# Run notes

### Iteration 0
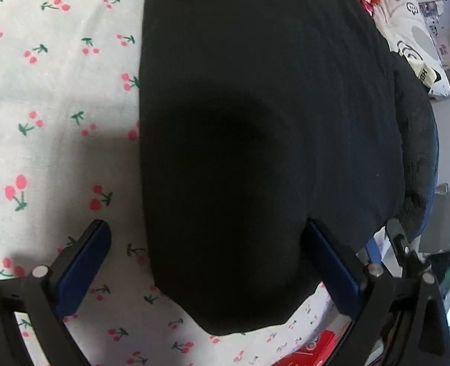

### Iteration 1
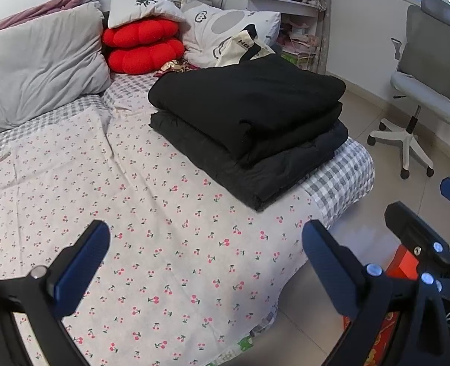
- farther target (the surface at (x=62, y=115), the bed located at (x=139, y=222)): surface at (x=62, y=115)
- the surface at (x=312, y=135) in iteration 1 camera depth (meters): 0.386
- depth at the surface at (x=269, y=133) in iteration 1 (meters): 0.331
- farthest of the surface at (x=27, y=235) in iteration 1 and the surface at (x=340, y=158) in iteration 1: surface at (x=340, y=158) in iteration 1
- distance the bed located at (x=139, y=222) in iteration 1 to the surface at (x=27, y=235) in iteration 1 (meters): 0.258
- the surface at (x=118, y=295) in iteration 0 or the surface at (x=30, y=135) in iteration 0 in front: surface at (x=30, y=135) in iteration 0
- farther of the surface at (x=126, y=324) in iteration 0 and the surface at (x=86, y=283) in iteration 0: surface at (x=126, y=324) in iteration 0
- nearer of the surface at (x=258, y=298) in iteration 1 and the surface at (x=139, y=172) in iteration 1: surface at (x=258, y=298) in iteration 1
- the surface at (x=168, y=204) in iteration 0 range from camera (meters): 0.103
